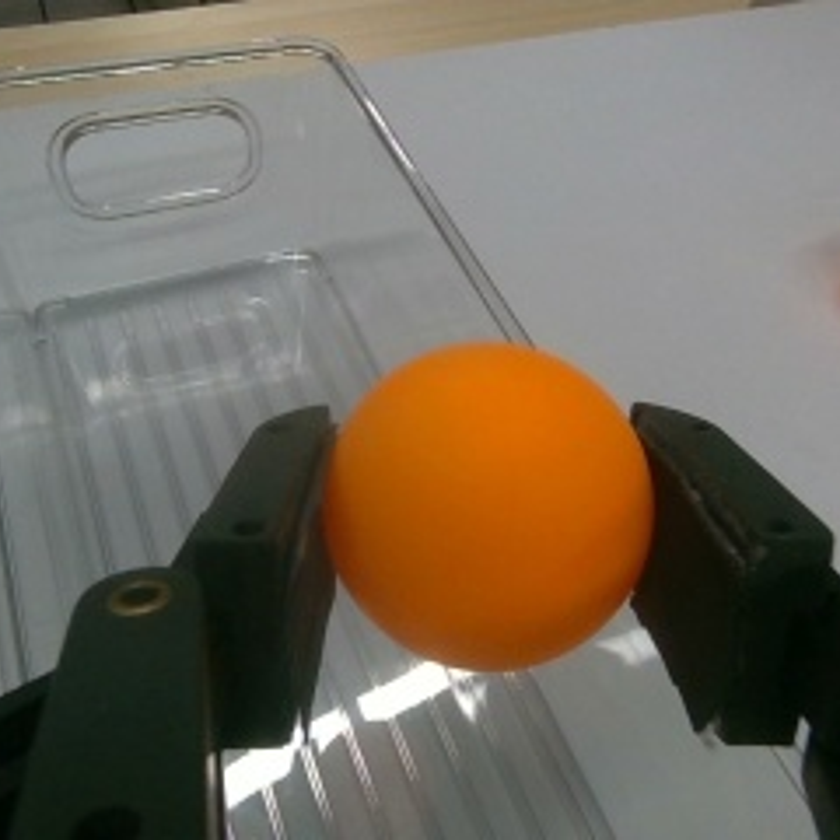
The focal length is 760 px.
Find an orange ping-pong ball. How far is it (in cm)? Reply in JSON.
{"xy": [491, 484], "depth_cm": 6.9}
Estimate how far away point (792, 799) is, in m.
0.176
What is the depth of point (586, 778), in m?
0.174
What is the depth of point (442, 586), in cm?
7.1
